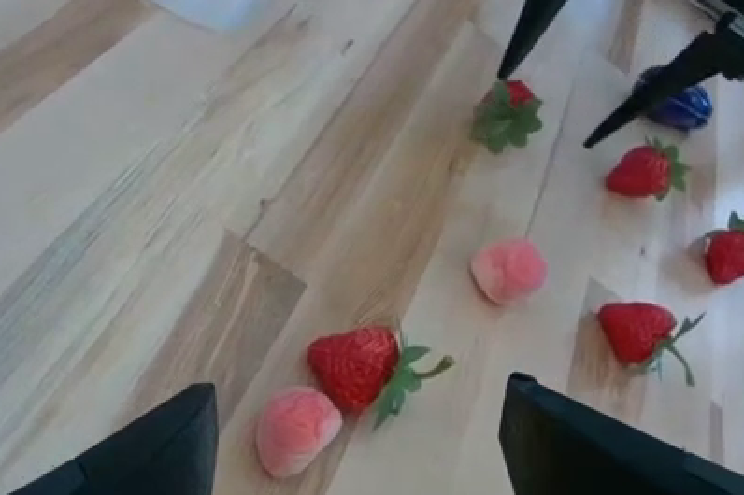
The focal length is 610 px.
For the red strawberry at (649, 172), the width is 3.4 centimeters.
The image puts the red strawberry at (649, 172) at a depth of 36.6 centimeters.
